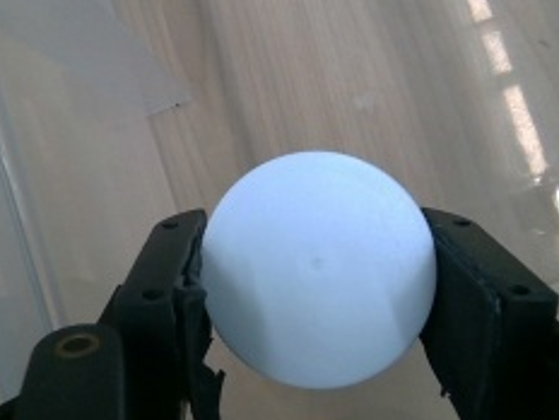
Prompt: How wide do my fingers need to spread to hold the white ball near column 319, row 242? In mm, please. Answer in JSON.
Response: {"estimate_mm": 36}

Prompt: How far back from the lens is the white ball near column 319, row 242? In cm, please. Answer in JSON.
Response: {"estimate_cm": 8}

